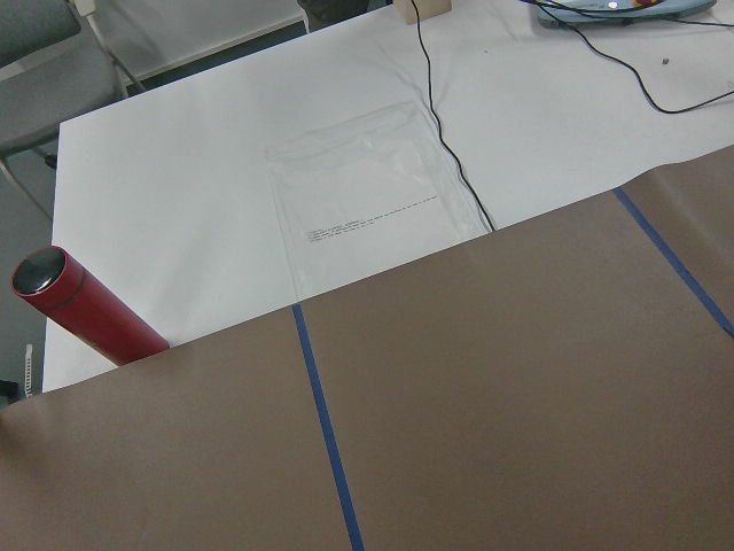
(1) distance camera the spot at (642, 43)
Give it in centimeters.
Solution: The estimated depth of the spot at (642, 43) from the camera is 90.9 centimeters.
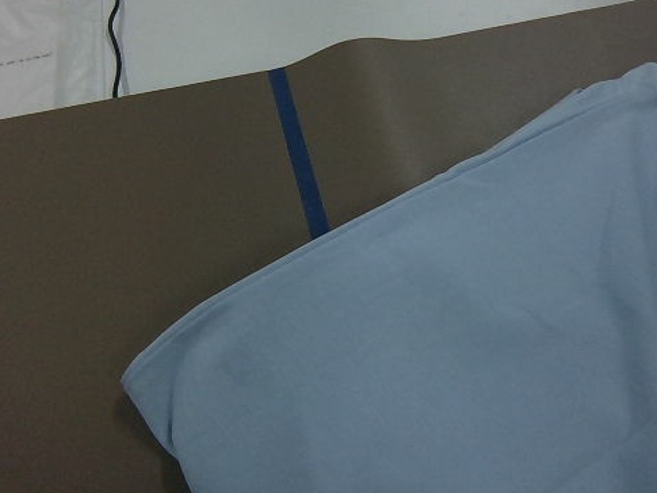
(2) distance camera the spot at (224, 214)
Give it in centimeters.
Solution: The estimated depth of the spot at (224, 214) from the camera is 33.1 centimeters.
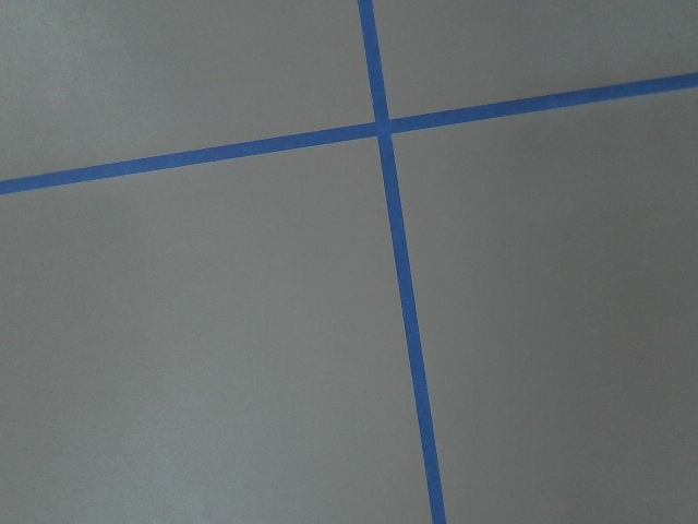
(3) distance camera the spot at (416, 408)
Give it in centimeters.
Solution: The estimated depth of the spot at (416, 408) from the camera is 37.0 centimeters.
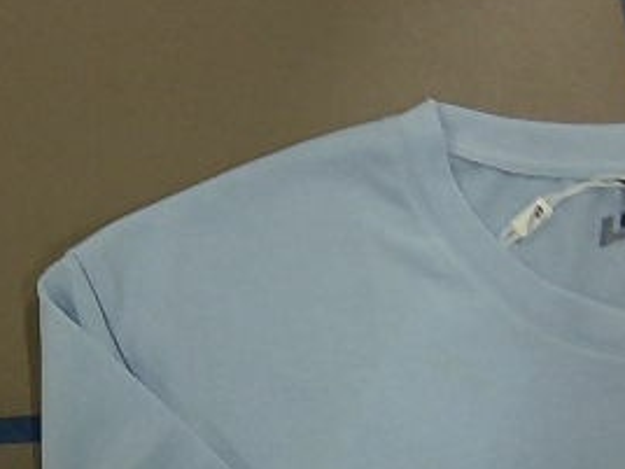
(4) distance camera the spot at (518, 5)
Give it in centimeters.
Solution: The estimated depth of the spot at (518, 5) from the camera is 49.7 centimeters.
